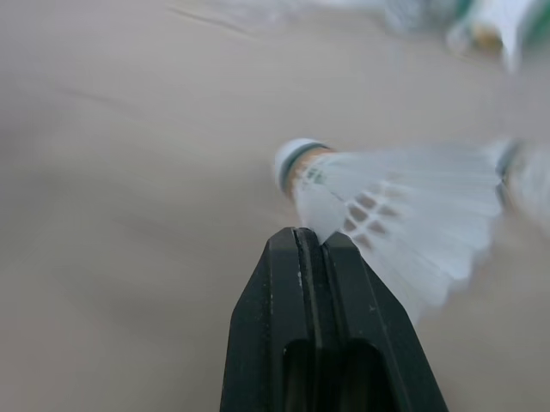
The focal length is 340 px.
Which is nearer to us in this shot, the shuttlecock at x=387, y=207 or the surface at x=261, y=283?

surface at x=261, y=283

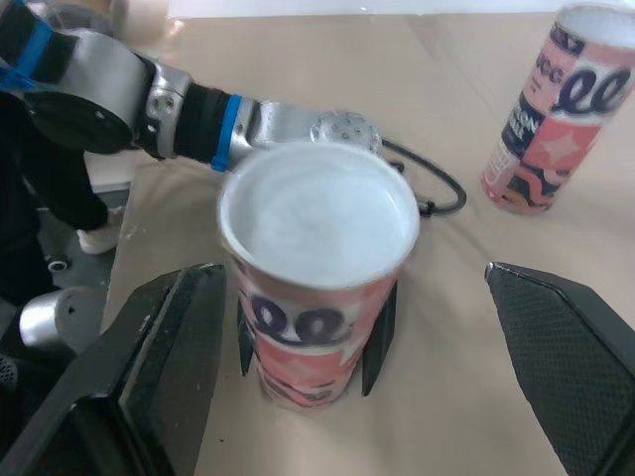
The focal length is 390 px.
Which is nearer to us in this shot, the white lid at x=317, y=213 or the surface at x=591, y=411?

surface at x=591, y=411

